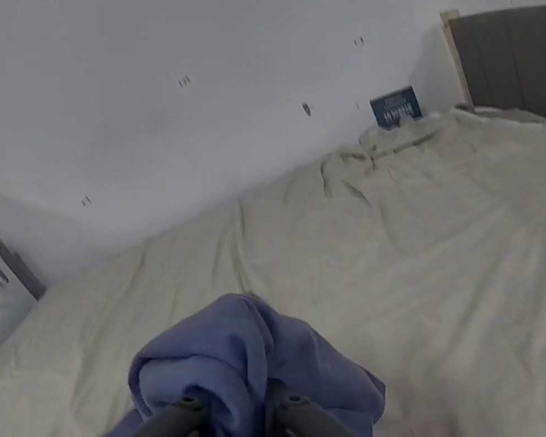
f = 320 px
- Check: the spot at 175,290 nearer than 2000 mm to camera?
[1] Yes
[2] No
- [1] Yes
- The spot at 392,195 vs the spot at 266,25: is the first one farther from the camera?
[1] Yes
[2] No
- [2] No
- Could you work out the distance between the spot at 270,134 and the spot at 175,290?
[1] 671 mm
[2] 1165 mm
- [1] 671 mm
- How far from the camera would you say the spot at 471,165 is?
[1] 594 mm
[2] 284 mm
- [1] 594 mm
